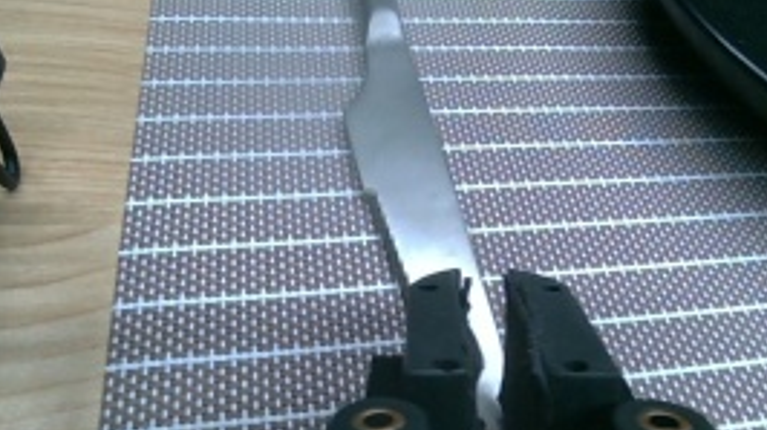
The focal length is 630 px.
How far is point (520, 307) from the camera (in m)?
0.093
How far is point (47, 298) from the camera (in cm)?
11.8
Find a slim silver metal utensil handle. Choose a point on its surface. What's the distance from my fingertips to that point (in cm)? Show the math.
Where the fingertips would meet: at (479, 332), depth: about 11.4 cm
Slim silver metal utensil handle: at (390, 128), depth: about 15.2 cm
Ahead = object depth - fingertip depth = 15.2 - 11.4 = 3.8 cm
Right of the fingertips: about -1.8 cm
Down from the fingertips: about -4.7 cm
Distance = sqrt(ahead^2 + right^2 + down^2) = sqrt(3.8^2 + (-1.8)^2 + (-4.7)^2) = 6.3 cm
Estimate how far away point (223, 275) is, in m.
0.125
